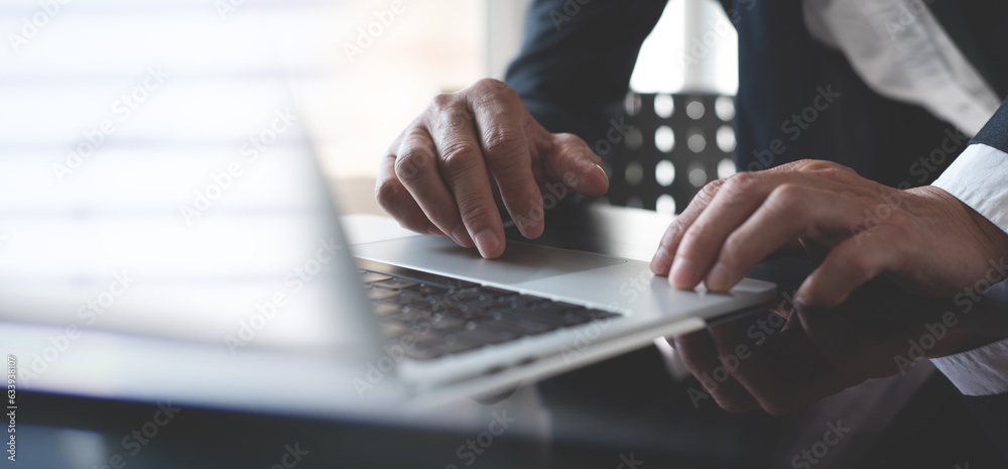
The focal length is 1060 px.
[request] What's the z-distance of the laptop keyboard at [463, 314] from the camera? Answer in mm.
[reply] 689 mm
